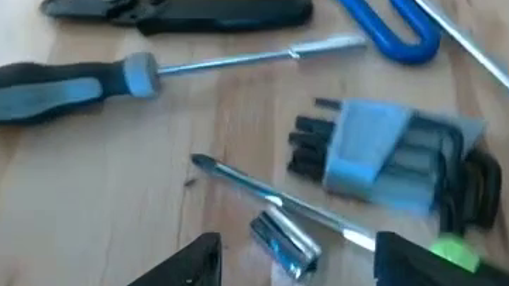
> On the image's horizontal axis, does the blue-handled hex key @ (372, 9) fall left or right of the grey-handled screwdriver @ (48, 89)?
right
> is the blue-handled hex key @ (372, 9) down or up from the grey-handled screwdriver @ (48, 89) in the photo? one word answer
up
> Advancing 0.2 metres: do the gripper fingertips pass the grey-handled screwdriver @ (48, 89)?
yep
